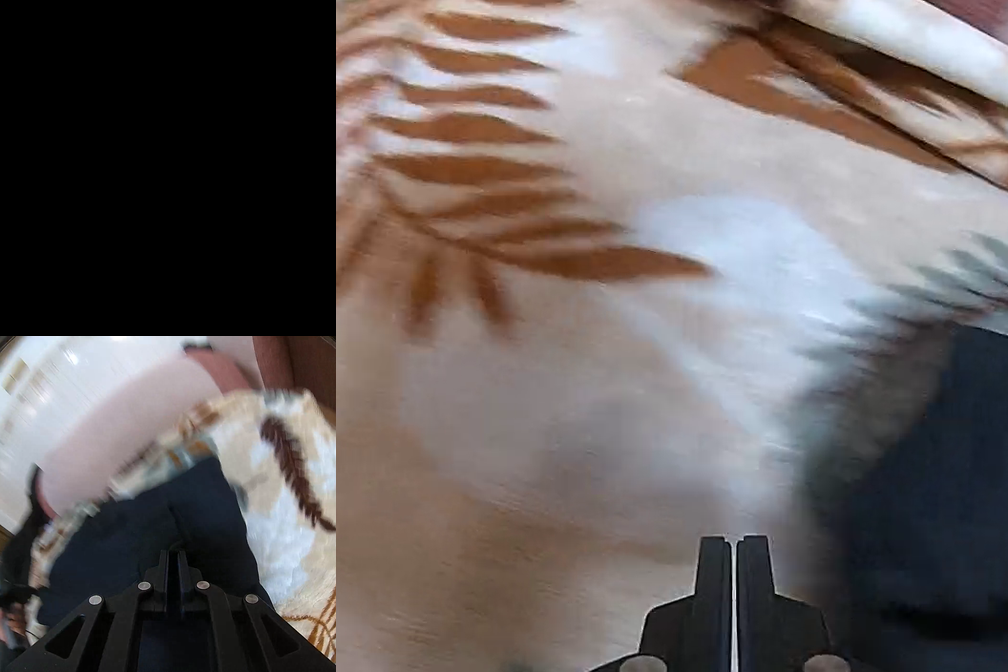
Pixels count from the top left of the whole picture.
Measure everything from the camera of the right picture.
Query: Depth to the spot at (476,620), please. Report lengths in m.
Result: about 0.114 meters
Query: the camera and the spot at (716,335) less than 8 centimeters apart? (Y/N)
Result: N
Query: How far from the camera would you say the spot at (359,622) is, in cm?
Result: about 10.7 centimeters
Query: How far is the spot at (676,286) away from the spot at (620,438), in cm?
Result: about 4.2 centimeters
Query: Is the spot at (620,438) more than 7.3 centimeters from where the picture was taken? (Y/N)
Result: Y
